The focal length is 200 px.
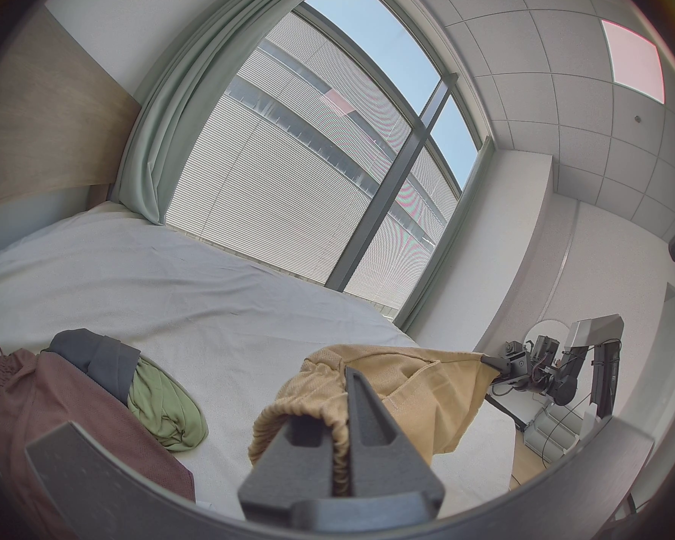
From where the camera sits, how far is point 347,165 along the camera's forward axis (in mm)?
1333

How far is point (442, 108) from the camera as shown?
1397mm

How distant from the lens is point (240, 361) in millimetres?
391

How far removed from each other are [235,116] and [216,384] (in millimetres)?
1216

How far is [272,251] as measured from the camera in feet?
4.199

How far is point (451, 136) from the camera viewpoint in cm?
167.0

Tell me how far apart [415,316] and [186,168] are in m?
2.315

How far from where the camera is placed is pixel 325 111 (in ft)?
3.522

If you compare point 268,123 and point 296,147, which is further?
point 296,147

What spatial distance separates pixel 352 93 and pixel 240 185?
102.9 centimetres

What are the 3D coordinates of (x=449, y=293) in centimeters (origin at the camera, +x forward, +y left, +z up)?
(193.9, -121.5, -25.2)

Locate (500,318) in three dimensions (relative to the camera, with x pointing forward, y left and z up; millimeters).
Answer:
(1777, -1827, -544)

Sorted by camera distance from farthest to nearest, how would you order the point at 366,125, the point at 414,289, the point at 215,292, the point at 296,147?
1. the point at 414,289
2. the point at 366,125
3. the point at 296,147
4. the point at 215,292

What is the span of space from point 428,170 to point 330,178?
1053 mm

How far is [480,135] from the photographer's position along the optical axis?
187.9cm

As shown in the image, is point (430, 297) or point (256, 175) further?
point (430, 297)

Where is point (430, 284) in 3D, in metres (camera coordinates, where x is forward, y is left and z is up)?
(2.033, -1.023, -0.160)

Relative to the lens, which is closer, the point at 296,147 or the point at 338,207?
the point at 296,147

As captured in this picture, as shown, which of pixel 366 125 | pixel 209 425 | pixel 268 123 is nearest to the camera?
pixel 209 425

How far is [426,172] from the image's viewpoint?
5.460 feet

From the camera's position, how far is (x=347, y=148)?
50.15 inches

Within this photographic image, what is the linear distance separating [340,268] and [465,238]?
4.945ft

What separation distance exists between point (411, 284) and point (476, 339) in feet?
2.950
